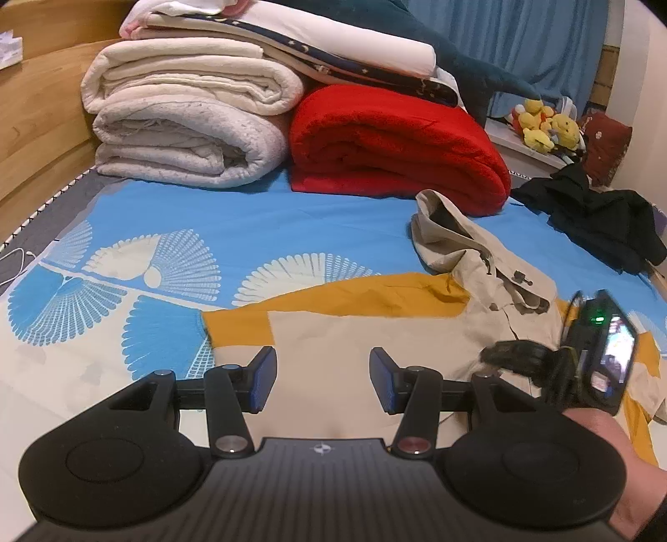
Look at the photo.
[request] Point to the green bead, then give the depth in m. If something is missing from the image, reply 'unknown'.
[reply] unknown
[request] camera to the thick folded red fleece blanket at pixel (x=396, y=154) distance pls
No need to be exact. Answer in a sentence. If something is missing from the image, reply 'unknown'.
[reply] The thick folded red fleece blanket at pixel (x=396, y=154) appears at a camera distance of 0.65 m.
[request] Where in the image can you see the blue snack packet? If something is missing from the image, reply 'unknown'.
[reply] unknown
